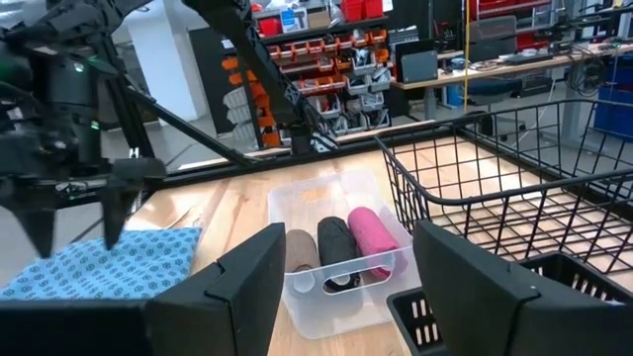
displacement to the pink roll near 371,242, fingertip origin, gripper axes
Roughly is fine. right 46 mm / down 127 mm / forward 200 mm
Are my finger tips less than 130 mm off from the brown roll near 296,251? no
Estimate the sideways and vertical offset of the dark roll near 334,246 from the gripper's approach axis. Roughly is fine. right 8 mm / down 136 mm
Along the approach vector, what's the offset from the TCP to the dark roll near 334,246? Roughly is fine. 207 mm
